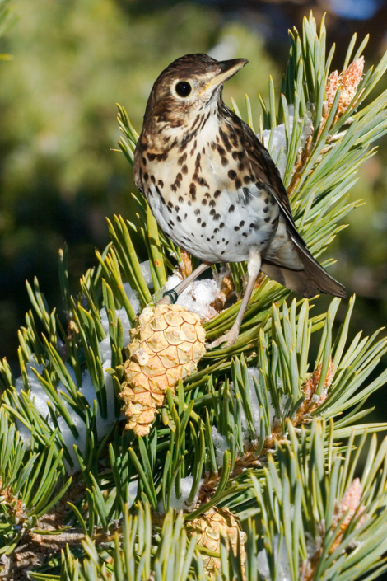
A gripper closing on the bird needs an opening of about 0.066m.
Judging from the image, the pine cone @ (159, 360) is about 0.048m long.
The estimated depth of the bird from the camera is 0.460m.
